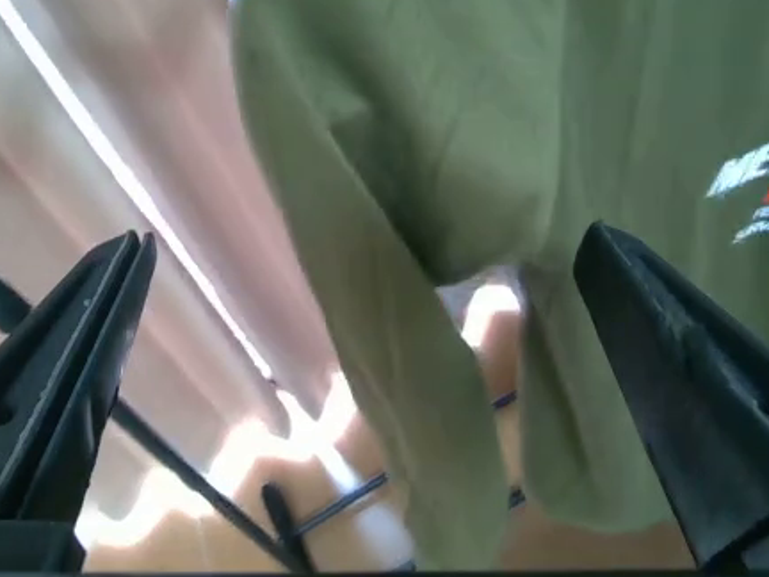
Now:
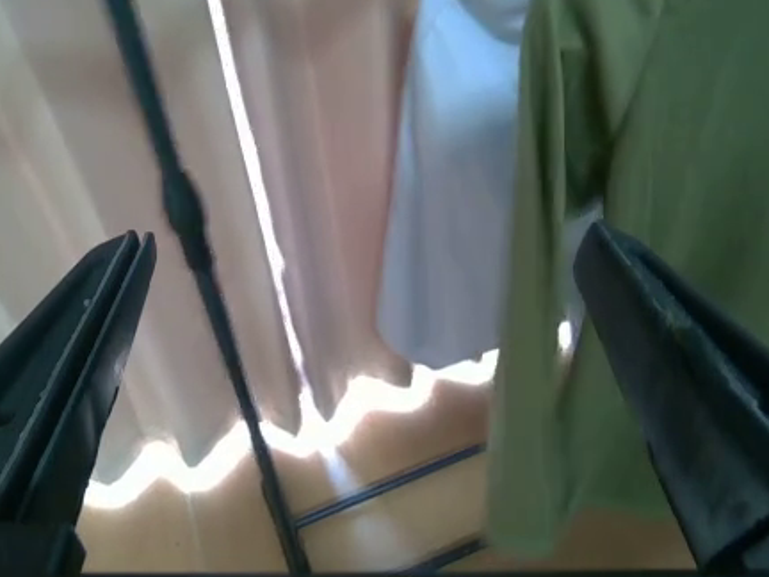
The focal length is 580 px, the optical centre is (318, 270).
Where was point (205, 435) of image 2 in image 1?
[201, 453]
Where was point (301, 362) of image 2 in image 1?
[272, 373]
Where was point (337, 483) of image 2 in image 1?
[338, 481]
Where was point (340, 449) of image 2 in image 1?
[337, 445]
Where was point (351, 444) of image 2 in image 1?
[347, 439]
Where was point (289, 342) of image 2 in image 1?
[252, 358]
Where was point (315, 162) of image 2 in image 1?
[213, 185]
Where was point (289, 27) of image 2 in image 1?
[131, 64]
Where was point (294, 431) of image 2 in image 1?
[285, 436]
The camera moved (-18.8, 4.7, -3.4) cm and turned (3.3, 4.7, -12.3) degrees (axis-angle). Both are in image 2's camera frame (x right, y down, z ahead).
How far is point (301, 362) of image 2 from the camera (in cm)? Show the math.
Match in image 1: (272, 373)
Lens distortion: small
Corrected for the turn = (272, 373) rotated by (-3.3, -4.7, 12.3) degrees = (198, 391)
Shift in x = 198 - 301 = -103 px
Pixels from centre = 198 - 318 = -120 px
Depth = (focal length * move right - pixels from centre * move ahead) / shift = (580 * (-18.8) - (-120) * (-3.4)) / (-103) = (-10904 - 408) / (-103) = -11312 / (-103) = 109.8 cm
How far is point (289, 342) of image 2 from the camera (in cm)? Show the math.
Match in image 1: (252, 358)
Lens distortion: small
Corrected for the turn = (252, 358) rotated by (-3.3, -4.7, 12.3) degrees = (181, 372)
Shift in x = 181 - 289 = -108 px
Pixels from centre = 181 - 318 = -137 px
Depth = (focal length * move right - pixels from centre * move ahead) / shift = (580 * (-18.8) - (-137) * (-3.4)) / (-108) = (-10904 - 465.8) / (-108) = -11369.8 / (-108) = 105.3 cm
